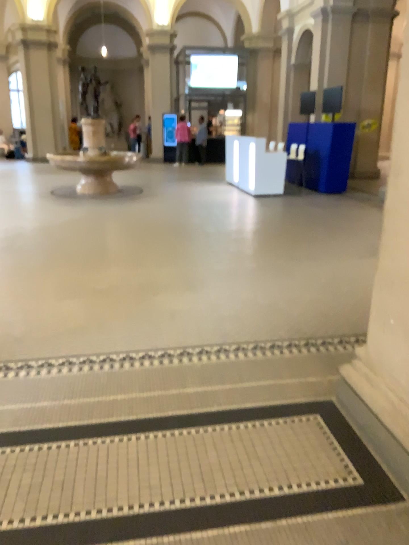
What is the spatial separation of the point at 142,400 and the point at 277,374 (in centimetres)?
81

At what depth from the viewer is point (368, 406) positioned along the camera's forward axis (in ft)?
6.90

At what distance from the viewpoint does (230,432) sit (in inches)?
87.6

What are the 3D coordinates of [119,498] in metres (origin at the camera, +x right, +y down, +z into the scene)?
(-0.34, 0.91, 1.83)

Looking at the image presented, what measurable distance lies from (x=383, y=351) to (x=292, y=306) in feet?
5.45

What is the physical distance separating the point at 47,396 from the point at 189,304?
154cm

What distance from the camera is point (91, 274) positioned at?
4.48m

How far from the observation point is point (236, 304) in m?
3.81

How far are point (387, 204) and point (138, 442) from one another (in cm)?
157

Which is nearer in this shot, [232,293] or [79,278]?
[232,293]

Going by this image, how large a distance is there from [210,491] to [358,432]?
31.5 inches

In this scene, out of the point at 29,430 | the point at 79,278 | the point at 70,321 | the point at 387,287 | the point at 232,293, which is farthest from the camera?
the point at 79,278

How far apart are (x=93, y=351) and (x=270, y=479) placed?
4.98 feet

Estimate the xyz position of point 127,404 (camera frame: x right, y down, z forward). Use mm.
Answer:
(-411, 708, 2430)

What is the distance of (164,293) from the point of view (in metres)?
4.04

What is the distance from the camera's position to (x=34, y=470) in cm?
198

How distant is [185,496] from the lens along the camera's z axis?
184cm

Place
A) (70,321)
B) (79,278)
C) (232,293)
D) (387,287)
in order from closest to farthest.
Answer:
(387,287) < (70,321) < (232,293) < (79,278)

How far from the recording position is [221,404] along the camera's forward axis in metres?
2.44

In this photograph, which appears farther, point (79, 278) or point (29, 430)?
point (79, 278)

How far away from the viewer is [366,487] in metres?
1.89

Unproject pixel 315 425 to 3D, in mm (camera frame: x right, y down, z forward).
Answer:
(544, 767, 2270)
